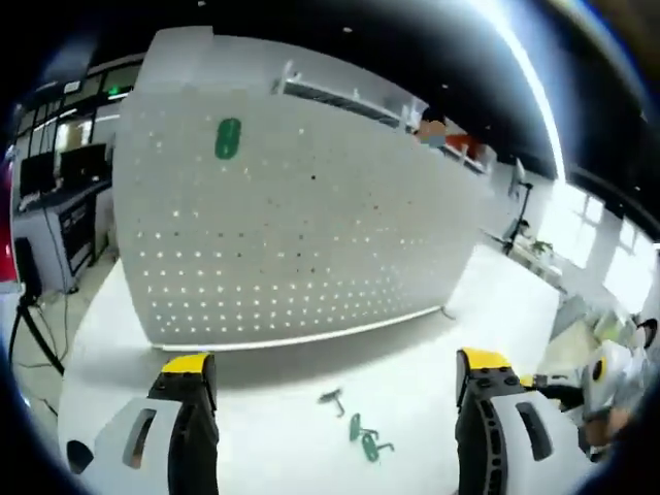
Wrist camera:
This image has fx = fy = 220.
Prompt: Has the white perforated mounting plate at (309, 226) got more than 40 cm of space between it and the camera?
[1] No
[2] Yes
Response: [1]

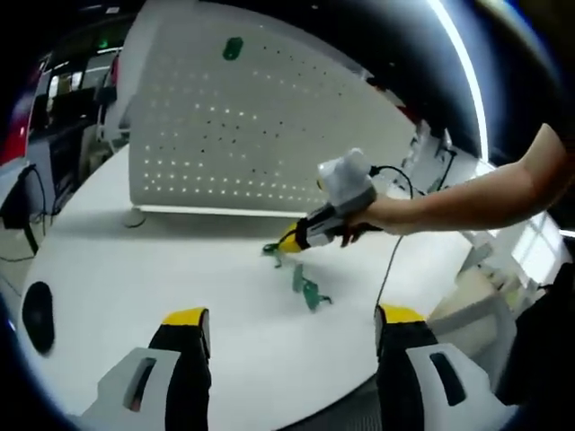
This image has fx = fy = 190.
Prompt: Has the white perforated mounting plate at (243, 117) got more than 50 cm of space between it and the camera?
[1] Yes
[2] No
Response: [2]

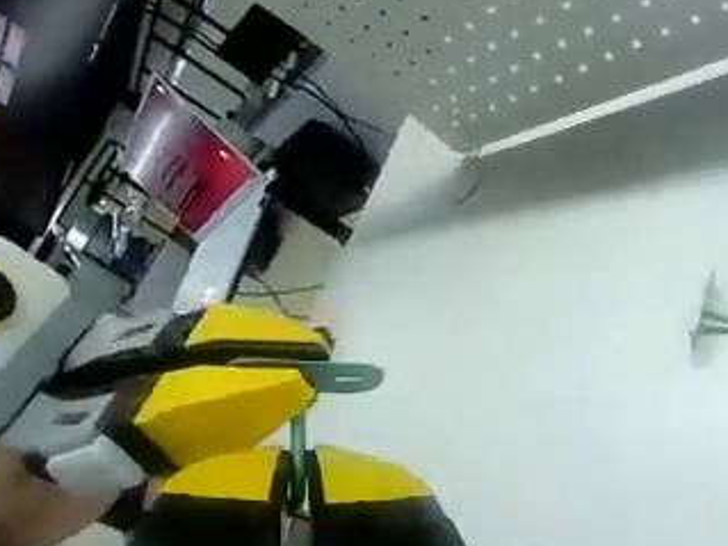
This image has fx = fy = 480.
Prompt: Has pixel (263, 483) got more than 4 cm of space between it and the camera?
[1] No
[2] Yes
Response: [2]

